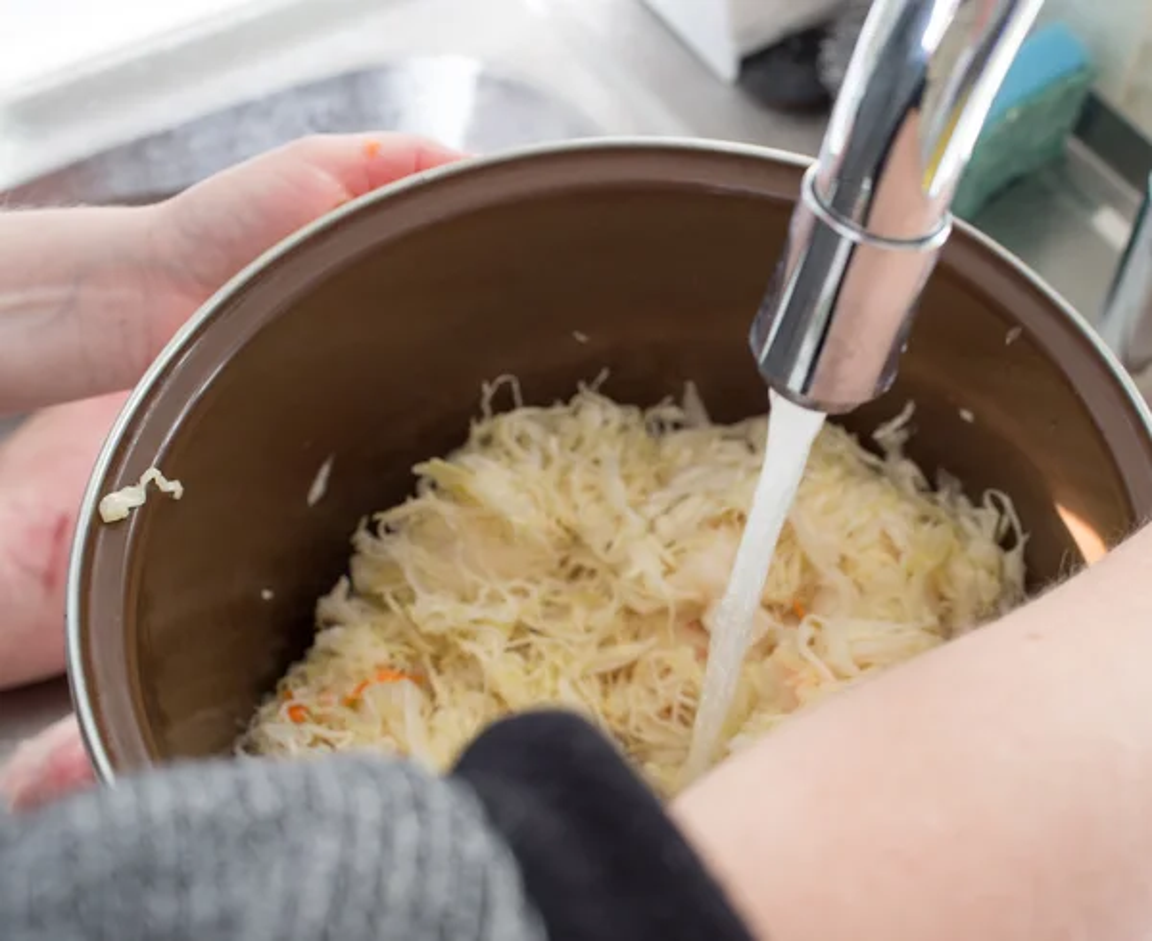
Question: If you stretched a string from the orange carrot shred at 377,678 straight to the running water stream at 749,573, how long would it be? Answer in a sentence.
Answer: Between the orange carrot shred at 377,678 and the running water stream at 749,573, the distance is 10.1 cm.

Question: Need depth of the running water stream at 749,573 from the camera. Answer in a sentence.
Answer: Along the camera's viewing axis, the running water stream at 749,573 is 40.6 cm out.

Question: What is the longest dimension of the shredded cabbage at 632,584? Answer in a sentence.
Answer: A ruler laid along the shredded cabbage at 632,584 would read about 19.4 cm.

